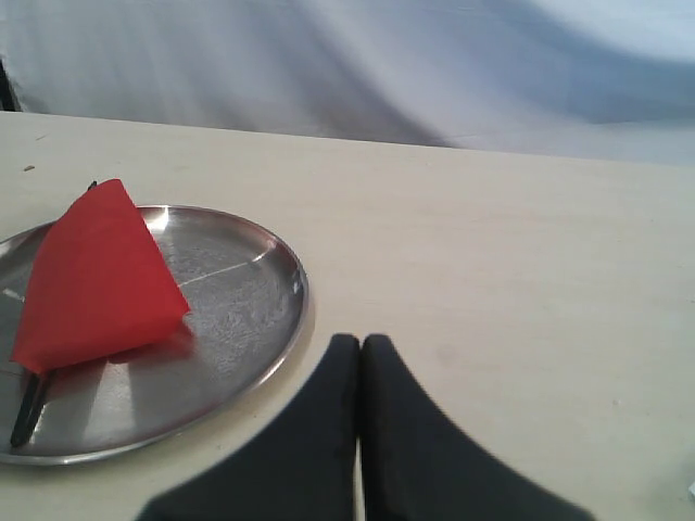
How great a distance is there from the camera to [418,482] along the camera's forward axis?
6.3 cm

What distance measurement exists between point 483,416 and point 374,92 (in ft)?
2.71

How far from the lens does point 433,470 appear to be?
6.6cm

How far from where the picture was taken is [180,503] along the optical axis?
0.06 metres

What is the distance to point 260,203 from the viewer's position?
1.800ft

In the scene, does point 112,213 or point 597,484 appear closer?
point 597,484

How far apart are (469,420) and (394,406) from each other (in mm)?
271

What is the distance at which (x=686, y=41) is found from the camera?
2.969 feet

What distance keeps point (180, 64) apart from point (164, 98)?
8.3 centimetres

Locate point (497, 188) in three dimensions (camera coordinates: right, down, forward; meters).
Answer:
(0.170, -0.057, 0.602)

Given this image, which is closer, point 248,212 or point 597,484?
point 597,484

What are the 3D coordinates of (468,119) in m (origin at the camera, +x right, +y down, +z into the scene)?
(0.239, -0.235, 1.053)

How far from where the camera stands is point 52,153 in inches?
24.44

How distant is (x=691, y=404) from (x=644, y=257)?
177 mm

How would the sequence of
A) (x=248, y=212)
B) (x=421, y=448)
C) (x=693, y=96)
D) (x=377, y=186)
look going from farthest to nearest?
(x=693, y=96) > (x=377, y=186) > (x=248, y=212) > (x=421, y=448)

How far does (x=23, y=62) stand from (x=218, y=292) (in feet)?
3.15

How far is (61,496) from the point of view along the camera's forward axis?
0.28 m

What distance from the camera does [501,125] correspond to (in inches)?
41.13

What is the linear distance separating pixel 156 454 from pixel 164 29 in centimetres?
93.3

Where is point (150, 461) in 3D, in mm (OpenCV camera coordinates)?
(-109, 123, 299)

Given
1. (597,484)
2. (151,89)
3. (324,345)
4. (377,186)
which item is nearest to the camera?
(597,484)

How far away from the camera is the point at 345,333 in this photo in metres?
0.39

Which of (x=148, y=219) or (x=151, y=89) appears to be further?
(x=151, y=89)
